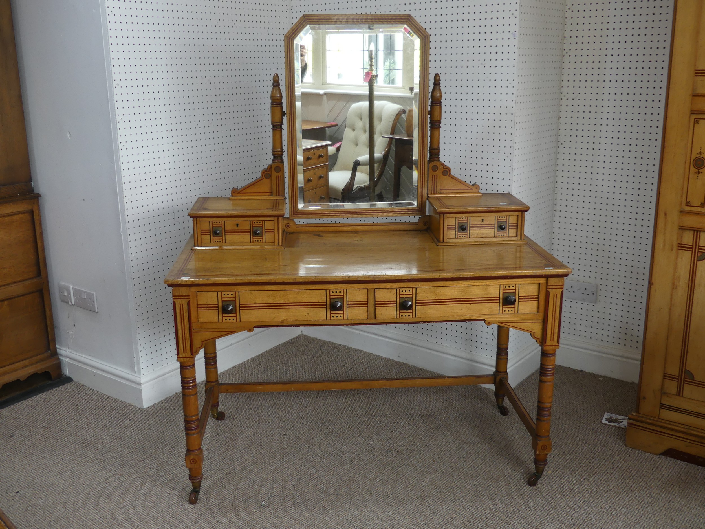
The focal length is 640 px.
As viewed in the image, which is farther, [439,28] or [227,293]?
[439,28]

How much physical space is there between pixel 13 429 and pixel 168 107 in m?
1.76

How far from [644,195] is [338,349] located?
1.96 m

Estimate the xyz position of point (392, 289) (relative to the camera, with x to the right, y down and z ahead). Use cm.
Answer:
(15, 10, 250)

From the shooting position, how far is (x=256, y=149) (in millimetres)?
3789

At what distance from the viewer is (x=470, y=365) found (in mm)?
3576

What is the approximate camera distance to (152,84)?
3.12 m

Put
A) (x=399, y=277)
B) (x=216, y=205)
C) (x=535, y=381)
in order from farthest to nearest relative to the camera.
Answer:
1. (x=535, y=381)
2. (x=216, y=205)
3. (x=399, y=277)

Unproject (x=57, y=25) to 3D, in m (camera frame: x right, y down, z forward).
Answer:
(-1.43, -1.15, 3.11)

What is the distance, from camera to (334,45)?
2.92 m

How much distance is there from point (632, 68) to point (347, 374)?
2.23m

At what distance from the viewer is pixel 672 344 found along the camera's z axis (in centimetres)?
281

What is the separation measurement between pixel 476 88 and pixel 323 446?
1919 millimetres

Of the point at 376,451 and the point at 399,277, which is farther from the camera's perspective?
the point at 376,451

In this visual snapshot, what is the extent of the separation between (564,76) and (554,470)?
81.9 inches

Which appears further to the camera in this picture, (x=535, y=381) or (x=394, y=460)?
(x=535, y=381)

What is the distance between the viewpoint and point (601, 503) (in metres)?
2.59

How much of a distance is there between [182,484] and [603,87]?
2866 millimetres

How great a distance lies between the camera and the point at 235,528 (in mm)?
2455

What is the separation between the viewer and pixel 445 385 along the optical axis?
11.1ft

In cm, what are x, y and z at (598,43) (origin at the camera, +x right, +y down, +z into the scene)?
(129, -116, 338)

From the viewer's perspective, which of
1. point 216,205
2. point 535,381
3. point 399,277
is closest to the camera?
point 399,277

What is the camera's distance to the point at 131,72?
302cm
